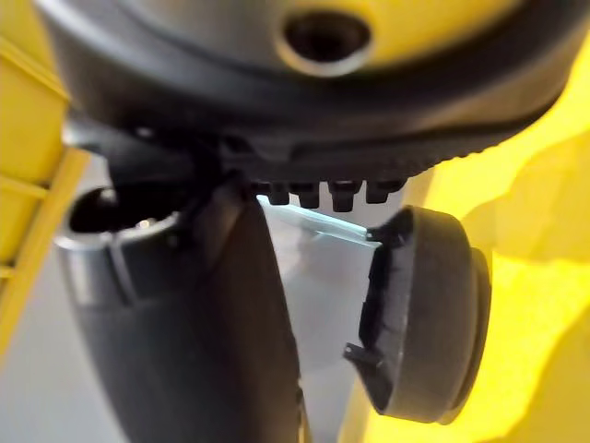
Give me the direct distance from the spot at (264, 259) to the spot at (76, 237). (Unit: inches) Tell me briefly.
The distance is about 1.4 in.

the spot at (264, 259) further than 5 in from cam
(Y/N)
N

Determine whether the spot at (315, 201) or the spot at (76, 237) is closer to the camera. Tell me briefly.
The closer one is the spot at (76, 237).

